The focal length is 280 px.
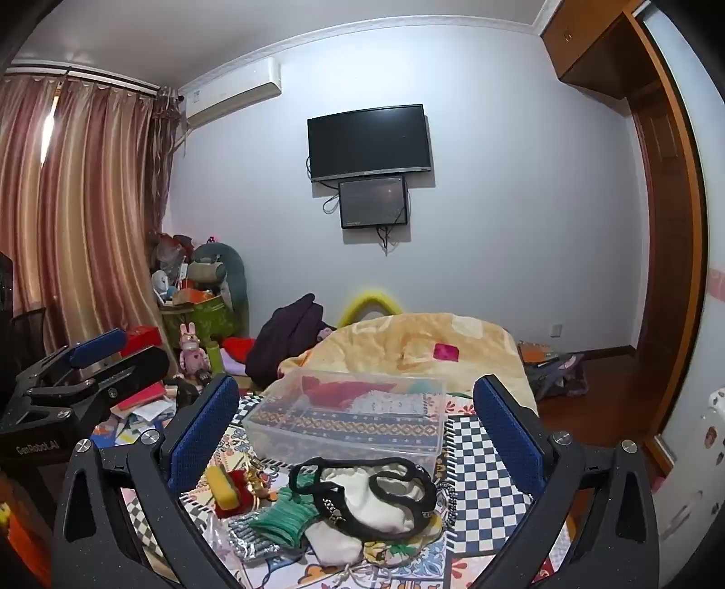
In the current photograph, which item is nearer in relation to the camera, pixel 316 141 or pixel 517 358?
pixel 517 358

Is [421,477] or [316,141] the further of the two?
[316,141]

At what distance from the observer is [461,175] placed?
1.482m

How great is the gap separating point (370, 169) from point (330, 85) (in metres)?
0.731

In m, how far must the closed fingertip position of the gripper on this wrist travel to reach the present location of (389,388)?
0.326

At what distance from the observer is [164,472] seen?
0.188 feet

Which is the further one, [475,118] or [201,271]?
[201,271]

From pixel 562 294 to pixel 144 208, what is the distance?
10.260 ft

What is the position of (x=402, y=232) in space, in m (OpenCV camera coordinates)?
(0.287, -0.414, 1.655)

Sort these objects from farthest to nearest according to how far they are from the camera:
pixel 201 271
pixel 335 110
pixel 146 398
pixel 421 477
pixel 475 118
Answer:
pixel 201 271 → pixel 335 110 → pixel 475 118 → pixel 146 398 → pixel 421 477

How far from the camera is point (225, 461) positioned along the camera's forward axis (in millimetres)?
346

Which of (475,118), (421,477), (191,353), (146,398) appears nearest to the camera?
(421,477)

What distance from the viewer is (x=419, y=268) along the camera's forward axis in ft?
5.537

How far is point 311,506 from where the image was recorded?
0.763ft

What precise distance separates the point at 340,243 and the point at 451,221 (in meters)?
0.705

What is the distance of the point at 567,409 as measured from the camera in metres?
1.130

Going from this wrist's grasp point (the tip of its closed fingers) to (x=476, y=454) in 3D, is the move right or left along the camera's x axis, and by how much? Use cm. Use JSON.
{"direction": "right", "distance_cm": 16.9}

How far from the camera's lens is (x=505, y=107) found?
1.280 metres

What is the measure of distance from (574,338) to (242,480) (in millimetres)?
2143

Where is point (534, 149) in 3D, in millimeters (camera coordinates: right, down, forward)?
(1143, -959, 1314)

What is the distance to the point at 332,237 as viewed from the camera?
69.11 inches

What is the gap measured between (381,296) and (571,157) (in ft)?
5.401

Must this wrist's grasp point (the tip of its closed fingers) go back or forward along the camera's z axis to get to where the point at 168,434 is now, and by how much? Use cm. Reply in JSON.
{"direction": "back", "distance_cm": 6.2}

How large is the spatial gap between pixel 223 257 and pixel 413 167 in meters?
1.405

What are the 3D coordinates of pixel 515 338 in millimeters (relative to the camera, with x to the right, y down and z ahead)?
(1078, 254, 1652)

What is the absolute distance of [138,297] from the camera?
1.512 metres

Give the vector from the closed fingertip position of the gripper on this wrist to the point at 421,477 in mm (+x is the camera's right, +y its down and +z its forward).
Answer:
(66, 143, 109)
